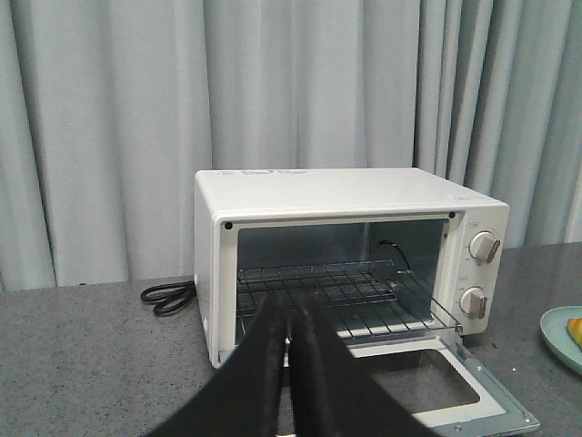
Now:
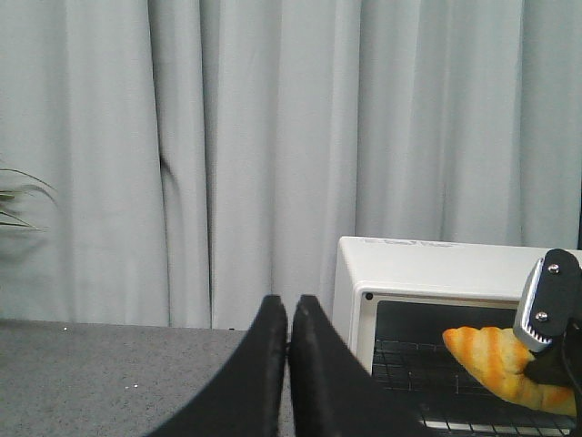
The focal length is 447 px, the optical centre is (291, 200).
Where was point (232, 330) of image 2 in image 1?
[83, 285]
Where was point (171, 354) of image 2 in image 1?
[7, 320]
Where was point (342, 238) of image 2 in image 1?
[198, 173]
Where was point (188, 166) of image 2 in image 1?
[1, 98]
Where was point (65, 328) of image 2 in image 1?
out of view
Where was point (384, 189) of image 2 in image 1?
[239, 120]
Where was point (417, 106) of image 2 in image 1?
[267, 29]
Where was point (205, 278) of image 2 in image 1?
[42, 230]
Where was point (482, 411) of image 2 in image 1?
[339, 320]
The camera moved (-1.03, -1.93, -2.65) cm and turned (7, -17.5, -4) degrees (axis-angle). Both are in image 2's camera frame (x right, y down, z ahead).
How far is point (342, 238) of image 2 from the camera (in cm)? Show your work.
In image 1: (198, 173)
Lens distortion: small
With the camera's turn undone = (198, 173) rotated by (-7, 17.5, 4) degrees = (336, 226)
Disparity in y = 226 - 238 = -12 px
Pixels from centre = 226 - 200 = 26 px
Depth = (focal length * move down - pixels from centre * move ahead) / disparity = (447 * (-1.93) - 26 * (-2.65)) / (-12) = (-862.71 - (-68.9)) / (-12) = -793.81 / (-12) = 66.2 cm
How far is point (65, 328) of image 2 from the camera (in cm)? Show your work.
In image 1: out of view, so can't triangulate
Depth by eye ~ 76.8 cm
